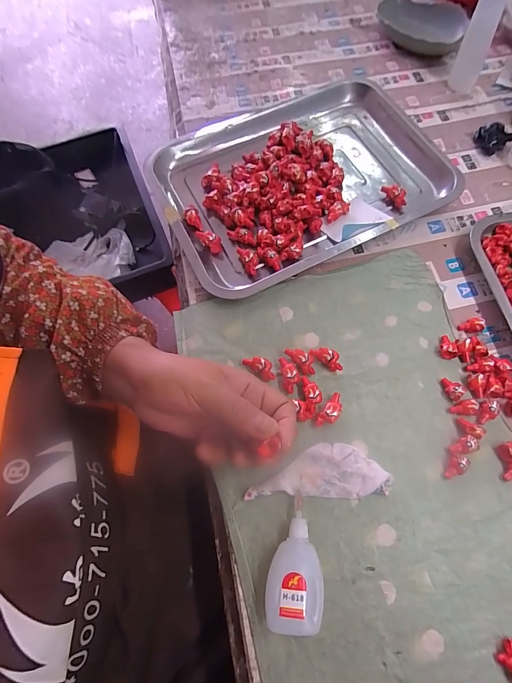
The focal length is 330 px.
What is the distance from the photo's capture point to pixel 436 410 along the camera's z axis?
31.0 cm

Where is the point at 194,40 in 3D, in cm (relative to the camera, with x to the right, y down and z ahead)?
(-9.8, -51.2, 64.4)

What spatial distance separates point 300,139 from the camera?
469mm

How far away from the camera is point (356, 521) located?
27.2 cm

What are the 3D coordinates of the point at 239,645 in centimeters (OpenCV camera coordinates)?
(-1.4, 26.0, 25.4)

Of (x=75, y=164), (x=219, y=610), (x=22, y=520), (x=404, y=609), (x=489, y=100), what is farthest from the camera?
(x=75, y=164)

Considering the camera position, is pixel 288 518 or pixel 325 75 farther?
pixel 325 75

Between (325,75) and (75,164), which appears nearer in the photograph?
(325,75)

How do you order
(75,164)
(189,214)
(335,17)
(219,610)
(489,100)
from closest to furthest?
(219,610)
(189,214)
(489,100)
(335,17)
(75,164)

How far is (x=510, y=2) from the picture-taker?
50.2 centimetres

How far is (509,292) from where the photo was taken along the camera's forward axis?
1.118 feet

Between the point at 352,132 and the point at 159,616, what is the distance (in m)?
0.641

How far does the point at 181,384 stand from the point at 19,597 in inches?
6.10

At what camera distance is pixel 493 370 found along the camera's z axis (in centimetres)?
30.9

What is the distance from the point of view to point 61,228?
31.35 inches

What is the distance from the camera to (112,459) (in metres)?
0.342

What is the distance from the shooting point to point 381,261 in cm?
38.9

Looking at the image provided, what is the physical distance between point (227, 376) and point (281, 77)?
1.775 ft

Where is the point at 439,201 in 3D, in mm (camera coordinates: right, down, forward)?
(227, -166, 397)

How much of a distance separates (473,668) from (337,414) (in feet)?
0.740

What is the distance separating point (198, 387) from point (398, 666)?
0.271 metres

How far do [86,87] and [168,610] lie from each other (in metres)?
2.452

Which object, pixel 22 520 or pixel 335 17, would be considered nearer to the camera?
pixel 22 520
